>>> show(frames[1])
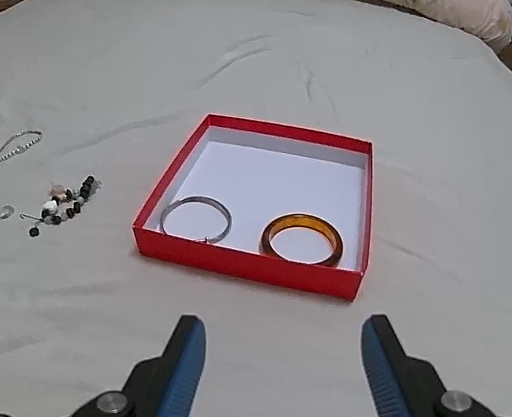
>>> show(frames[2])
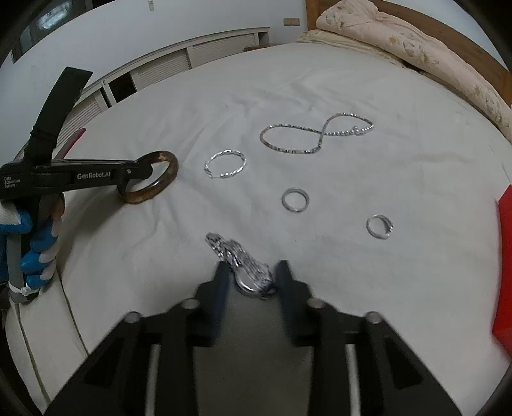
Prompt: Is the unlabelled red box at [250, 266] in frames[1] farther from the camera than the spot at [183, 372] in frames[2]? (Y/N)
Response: Y

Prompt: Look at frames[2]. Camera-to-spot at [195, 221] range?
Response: around 14.5 cm

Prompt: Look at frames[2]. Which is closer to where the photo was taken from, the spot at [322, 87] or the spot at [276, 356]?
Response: the spot at [276, 356]

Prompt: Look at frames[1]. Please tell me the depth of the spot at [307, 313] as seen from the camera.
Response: around 33.2 cm

